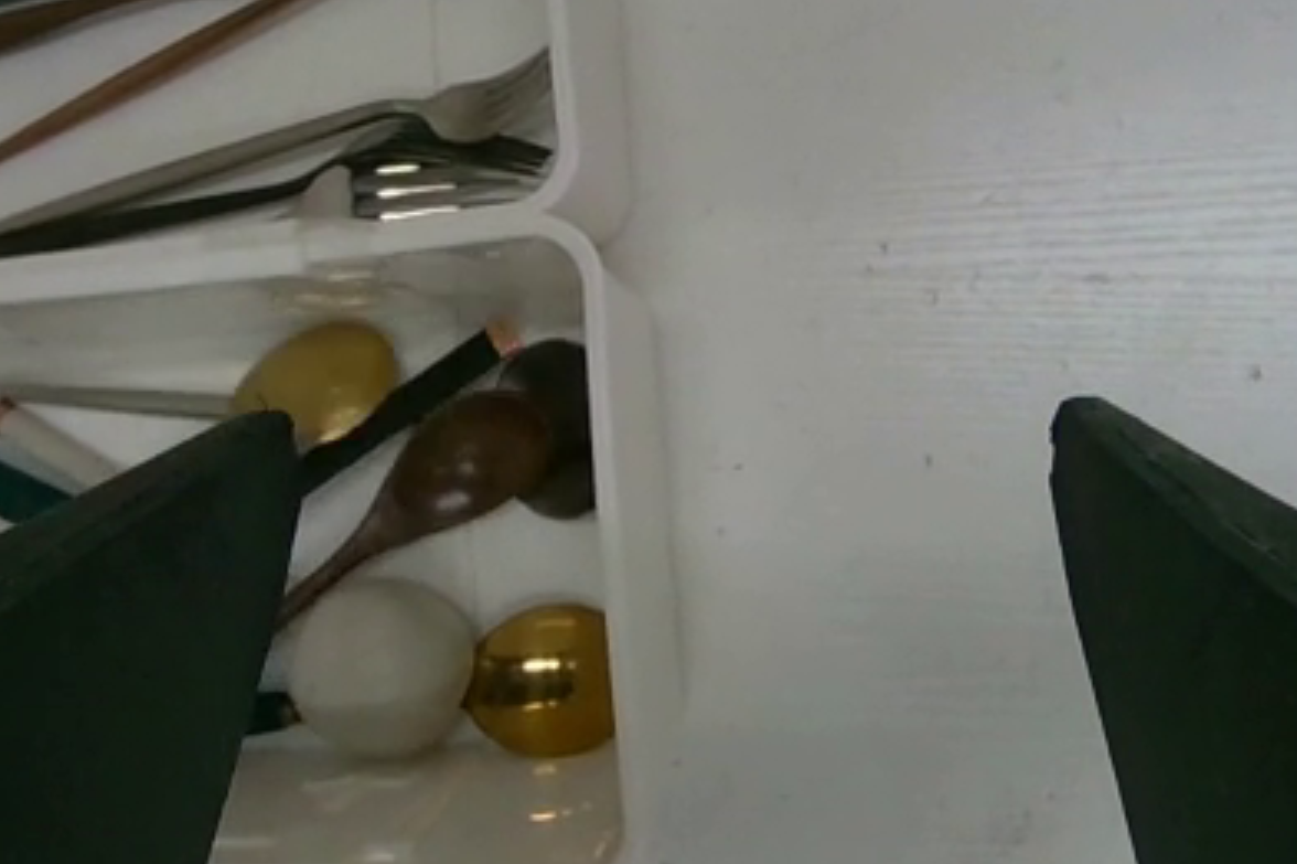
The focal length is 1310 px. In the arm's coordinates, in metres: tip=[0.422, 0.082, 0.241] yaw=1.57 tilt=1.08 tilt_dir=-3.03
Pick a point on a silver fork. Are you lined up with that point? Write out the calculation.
Silver fork: at (481, 107)
Where the gripper would land if it went straight down: (866, 482)
Gap right in the picture ≈ -0.105 m
Gap up in the picture ≈ 0.108 m
Picture right, in the arm's axes = (cos(yaw), sin(yaw)) = (cos(1.57), sin(1.57)) = (0.001, 1.000)
Picture up, in the arm's axes = (-sin(yaw), cos(yaw)) = (-1.000, 0.001)
Move = gap right × picture right + gap up × picture up = -0.105 × (0.001, 1.000) + 0.108 × (-1.000, 0.001) = (-0.108, -0.105) m
Target = tip + move = (0.422, 0.082) + (-0.108, -0.105) = (0.314, -0.023) m
Length of the move = √((-0.108)² + (-0.105)²) = 0.151 m
Lined up (within 0.02 m)? 0.151 ≥ 0.02, so no
